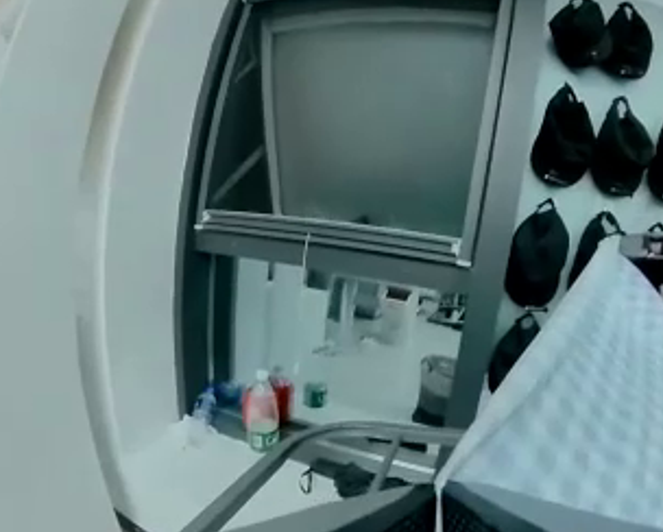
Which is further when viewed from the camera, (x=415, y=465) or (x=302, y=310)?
(x=302, y=310)

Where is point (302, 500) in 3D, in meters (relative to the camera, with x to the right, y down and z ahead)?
(-0.123, 0.662, 0.834)

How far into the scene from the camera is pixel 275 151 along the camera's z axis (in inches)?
50.55

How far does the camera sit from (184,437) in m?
1.079

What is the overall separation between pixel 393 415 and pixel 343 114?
1.054 meters

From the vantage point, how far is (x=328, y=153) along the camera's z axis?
117.6 centimetres

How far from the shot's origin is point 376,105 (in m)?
1.046

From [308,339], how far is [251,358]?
0.915ft

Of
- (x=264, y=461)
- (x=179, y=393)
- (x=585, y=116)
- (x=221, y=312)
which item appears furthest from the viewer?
(x=221, y=312)

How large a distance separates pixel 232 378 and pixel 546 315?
120.4 centimetres

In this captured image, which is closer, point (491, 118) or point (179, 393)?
point (491, 118)

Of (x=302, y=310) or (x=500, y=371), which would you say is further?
(x=302, y=310)

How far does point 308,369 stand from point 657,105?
141.9cm

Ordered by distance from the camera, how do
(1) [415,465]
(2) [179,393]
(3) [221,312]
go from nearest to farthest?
1. (1) [415,465]
2. (2) [179,393]
3. (3) [221,312]

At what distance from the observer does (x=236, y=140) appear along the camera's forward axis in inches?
46.19

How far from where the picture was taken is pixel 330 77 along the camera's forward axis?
3.616 ft

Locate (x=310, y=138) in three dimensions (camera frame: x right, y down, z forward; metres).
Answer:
(-0.085, -0.452, 1.197)

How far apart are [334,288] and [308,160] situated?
0.472 m

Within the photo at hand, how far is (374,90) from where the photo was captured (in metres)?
1.038

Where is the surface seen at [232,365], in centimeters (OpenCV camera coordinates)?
(-41.4, 38.8, 134.1)

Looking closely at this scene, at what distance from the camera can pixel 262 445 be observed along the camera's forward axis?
2.962 feet

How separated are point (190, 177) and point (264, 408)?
740 millimetres

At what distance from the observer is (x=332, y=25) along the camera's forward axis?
3.428ft
